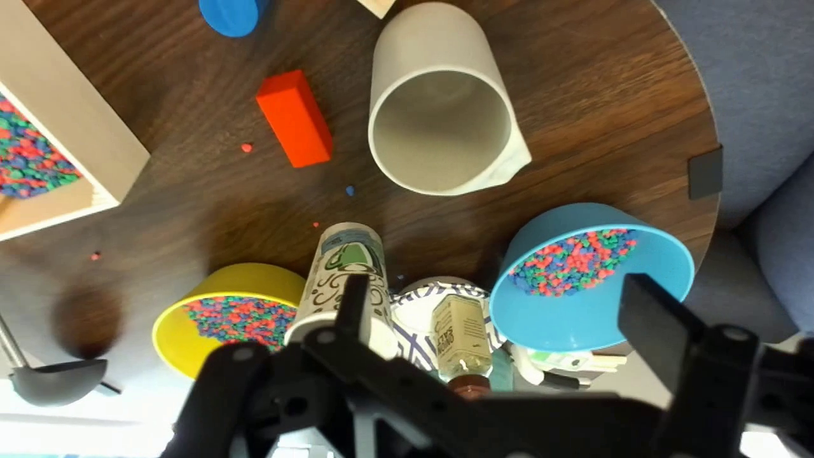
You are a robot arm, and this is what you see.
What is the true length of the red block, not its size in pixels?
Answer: 0.065m.
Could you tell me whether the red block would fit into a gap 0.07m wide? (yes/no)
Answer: Yes.
